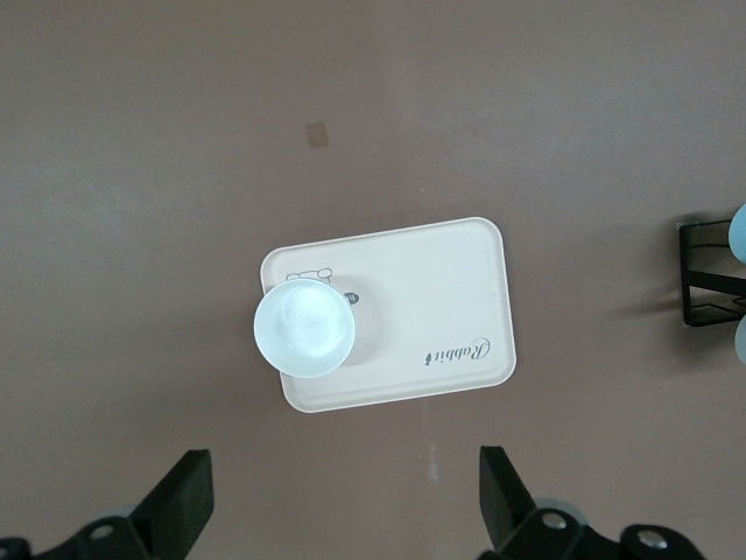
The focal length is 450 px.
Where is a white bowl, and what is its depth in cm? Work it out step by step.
Pixel: (304, 330)
Edges: (253, 328), (354, 328)
Apparent size = 354 - 253 = 101 px
Actual size ≈ 12.2 cm
Distance from the camera = focal length × actual size / apparent size = 450 × 12.2 / 101 = 54.4 cm
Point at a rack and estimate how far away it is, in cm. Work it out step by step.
Pixel: (704, 277)
Edges: (709, 221), (715, 323)
Apparent size = √((715 - 709)² + (323 - 221)²) = 102 px
Actual size ≈ 12.9 cm
Distance from the camera = focal length × actual size / apparent size = 450 × 12.9 / 102 = 56.9 cm
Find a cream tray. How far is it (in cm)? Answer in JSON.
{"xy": [466, 280], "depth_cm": 57.5}
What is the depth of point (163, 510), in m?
0.116
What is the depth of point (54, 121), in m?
0.555
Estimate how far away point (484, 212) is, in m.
0.565
